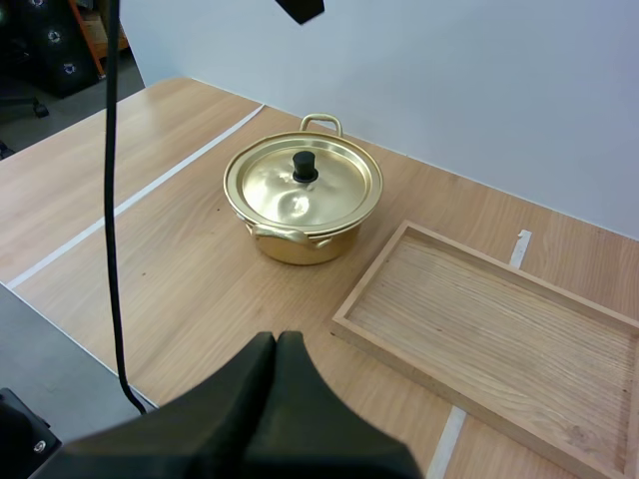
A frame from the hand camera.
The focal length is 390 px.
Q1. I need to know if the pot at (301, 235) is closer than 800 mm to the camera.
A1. yep

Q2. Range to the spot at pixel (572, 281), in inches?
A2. Roughly 16.7 in.

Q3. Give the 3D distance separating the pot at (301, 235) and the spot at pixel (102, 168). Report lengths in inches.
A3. Around 14.2 in.

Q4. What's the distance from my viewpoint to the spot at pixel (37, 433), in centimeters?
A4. It's about 32.2 cm away.

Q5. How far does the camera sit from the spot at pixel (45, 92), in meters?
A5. The spot at pixel (45, 92) sits about 2.038 m away.

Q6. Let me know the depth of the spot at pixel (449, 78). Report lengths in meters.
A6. Estimated at 0.464 m.

